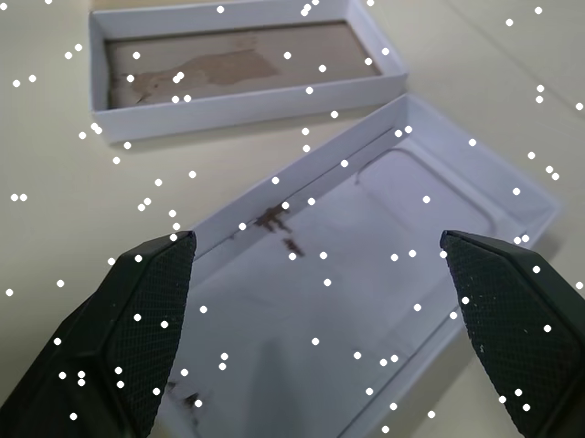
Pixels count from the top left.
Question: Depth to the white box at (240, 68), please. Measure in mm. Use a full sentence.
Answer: The white box at (240, 68) lies at roughly 264 mm from the camera.

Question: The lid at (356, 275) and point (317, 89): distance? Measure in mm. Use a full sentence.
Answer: The vector from the lid at (356, 275) to point (317, 89) has a length of 119 mm.

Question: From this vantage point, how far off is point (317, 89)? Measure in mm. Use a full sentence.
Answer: Judging by eye, point (317, 89) is 227 mm from the camera.

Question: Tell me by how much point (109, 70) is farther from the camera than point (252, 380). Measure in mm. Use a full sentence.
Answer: Compared with point (252, 380), point (109, 70) is farther from the lens by 95 mm.

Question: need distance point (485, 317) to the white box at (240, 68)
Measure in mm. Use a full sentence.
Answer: The Euclidean distance from point (485, 317) to the white box at (240, 68) measures 241 mm.

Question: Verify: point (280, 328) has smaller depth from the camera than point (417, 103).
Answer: yes

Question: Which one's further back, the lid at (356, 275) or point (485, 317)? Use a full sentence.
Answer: Comparing point (485, 317) and the lid at (356, 275), the more distant object is the lid at (356, 275).

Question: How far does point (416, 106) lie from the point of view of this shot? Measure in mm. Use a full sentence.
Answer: From where the picture was taken, point (416, 106) is about 228 mm away.

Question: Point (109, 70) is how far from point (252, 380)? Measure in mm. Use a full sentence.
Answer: Going straight from point (252, 380) to point (109, 70) covers 223 mm.

